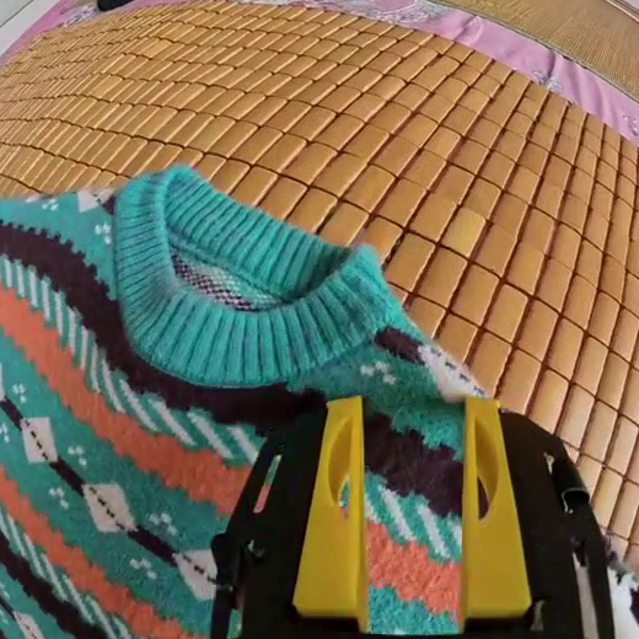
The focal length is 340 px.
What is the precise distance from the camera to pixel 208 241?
0.174 metres

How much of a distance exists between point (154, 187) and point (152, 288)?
64 mm

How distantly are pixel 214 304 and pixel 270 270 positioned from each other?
30mm

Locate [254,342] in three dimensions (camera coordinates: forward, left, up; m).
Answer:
(0.150, 0.028, -0.009)

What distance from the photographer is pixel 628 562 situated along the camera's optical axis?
0.106 metres

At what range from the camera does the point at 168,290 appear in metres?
0.165

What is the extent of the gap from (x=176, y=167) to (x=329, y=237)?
0.329 feet

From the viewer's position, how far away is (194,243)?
17.5cm

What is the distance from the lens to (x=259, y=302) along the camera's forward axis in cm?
16.1

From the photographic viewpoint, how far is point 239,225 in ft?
0.578

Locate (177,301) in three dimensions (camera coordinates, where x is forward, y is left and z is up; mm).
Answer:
(162, 67, 10)

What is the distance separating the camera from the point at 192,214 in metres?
0.181

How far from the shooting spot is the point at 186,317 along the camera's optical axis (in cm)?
15.8

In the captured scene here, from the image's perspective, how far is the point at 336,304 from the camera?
0.491 ft

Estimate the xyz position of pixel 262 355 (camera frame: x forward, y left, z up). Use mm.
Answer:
(148, 24, -15)
